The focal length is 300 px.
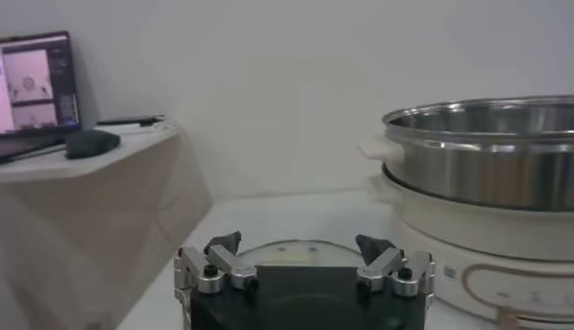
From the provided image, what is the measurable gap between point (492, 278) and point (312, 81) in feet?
1.72

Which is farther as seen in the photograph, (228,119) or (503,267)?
(228,119)

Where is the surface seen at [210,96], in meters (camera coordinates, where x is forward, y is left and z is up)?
(0.726, 0.193, 0.172)

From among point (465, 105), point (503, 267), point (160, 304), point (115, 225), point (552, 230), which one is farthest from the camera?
point (115, 225)

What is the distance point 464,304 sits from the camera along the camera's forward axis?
34.4 cm

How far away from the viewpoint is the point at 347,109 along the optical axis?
0.70 metres

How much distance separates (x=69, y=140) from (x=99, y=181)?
383 millimetres

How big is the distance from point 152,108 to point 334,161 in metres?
0.48

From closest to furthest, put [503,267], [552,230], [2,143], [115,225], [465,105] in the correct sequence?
[552,230]
[503,267]
[465,105]
[2,143]
[115,225]

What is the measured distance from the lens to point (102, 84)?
29.35 inches

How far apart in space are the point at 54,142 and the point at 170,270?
41.4 centimetres

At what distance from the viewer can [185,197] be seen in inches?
31.67

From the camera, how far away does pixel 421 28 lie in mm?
645

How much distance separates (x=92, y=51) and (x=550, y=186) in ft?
2.98

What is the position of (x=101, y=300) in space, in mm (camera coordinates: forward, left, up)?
(939, 601, -432)

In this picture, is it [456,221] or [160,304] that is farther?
[160,304]

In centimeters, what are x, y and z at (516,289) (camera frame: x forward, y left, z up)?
(30.7, -23.9, -12.9)

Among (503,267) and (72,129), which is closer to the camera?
(503,267)

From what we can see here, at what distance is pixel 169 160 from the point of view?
78.3cm

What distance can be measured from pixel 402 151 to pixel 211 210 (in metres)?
0.51

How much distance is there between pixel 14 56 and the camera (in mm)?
720

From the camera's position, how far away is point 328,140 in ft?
2.39

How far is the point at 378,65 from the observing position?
0.67 metres
